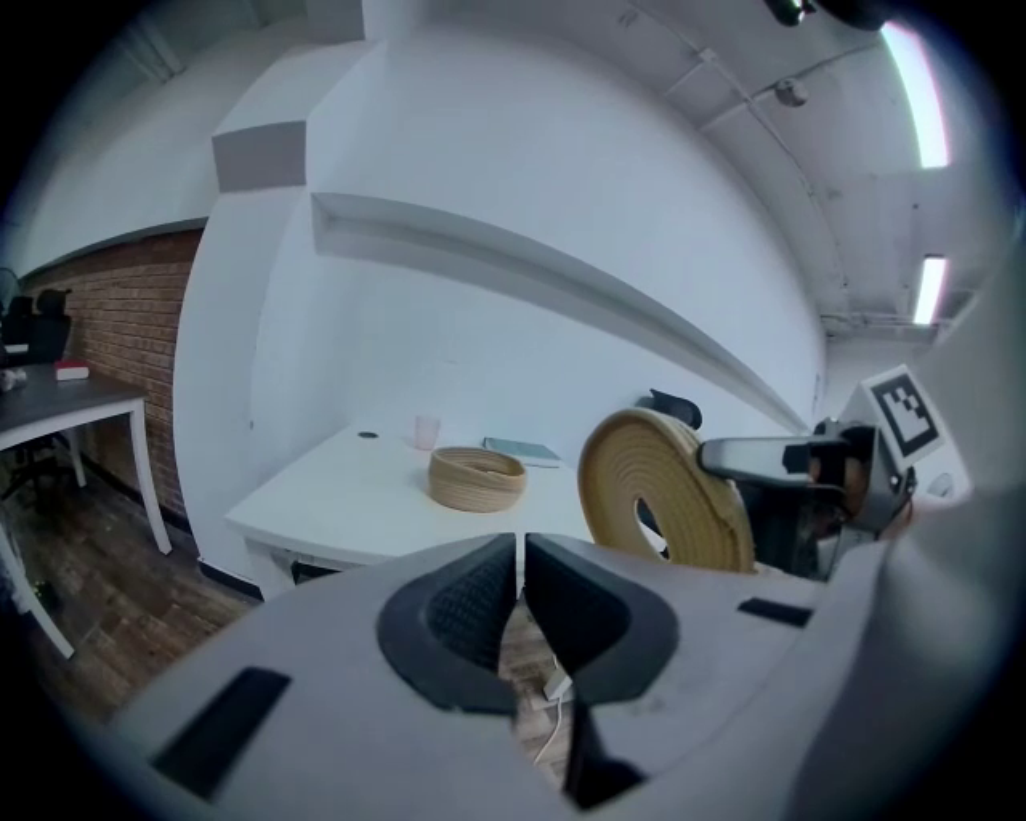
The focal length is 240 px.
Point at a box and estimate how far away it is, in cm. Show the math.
Position in the image: (476, 475)
Edges: (428, 479), (525, 479)
Span in the image = 525 - 428 = 97 px
Actual span ~ 18.7 cm
Depth = focal length * actual span / span in the image = 240 * 18.7 / 97 = 46.3 cm
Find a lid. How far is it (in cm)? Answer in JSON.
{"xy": [667, 488], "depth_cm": 17.5}
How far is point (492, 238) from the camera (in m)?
0.698
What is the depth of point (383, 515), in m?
0.353
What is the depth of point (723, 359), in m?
1.183
